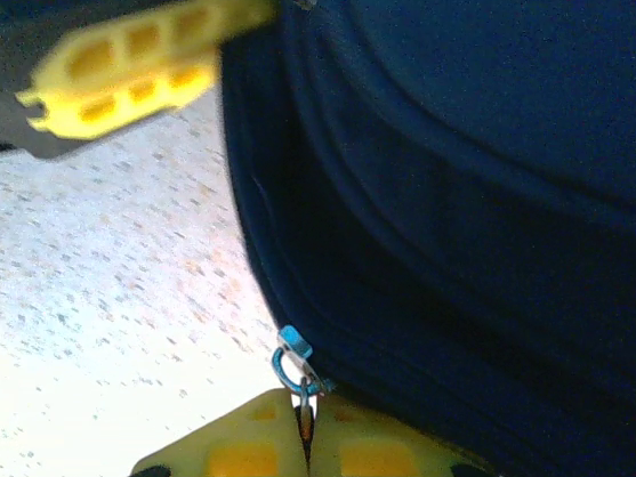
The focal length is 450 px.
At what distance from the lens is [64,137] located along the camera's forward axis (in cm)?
9.9

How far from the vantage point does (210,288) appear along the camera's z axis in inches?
6.79

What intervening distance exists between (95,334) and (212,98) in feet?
0.38

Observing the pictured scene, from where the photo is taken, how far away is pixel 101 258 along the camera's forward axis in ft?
0.63

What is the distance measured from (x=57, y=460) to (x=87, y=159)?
5.67 inches

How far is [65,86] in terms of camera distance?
0.08 meters

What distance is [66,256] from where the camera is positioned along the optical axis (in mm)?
200

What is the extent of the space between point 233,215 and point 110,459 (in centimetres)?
12.7

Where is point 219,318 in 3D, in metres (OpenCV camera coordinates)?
(-0.038, 0.031, 0.171)

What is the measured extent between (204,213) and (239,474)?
12.0cm

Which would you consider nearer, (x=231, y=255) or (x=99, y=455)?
(x=231, y=255)

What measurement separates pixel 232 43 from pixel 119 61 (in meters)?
0.03

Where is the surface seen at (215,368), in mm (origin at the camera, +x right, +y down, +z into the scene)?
(-40, 51, 172)

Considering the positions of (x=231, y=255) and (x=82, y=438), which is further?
(x=82, y=438)

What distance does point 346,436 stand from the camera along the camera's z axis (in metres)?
0.07

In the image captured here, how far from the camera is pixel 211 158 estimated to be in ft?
0.56

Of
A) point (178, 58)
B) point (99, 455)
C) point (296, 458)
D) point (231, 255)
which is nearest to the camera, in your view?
point (296, 458)

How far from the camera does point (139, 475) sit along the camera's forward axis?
5.9cm

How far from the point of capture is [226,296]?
0.17 metres

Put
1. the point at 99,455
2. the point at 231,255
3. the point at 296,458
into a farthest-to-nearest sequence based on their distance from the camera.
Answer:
the point at 99,455 → the point at 231,255 → the point at 296,458

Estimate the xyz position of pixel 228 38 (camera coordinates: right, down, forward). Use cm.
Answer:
(-2.1, -4.8, 10.7)

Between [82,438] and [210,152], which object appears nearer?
[210,152]

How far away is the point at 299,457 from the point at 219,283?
0.11 metres
